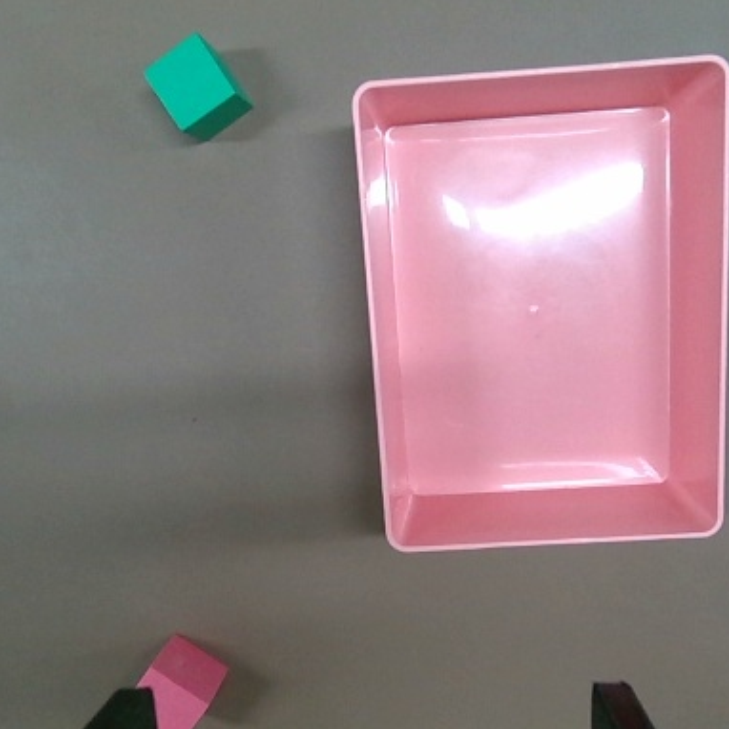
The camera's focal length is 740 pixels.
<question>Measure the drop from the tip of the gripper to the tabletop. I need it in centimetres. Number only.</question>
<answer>45.8</answer>
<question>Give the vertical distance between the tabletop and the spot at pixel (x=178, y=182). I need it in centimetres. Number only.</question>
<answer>0.0</answer>
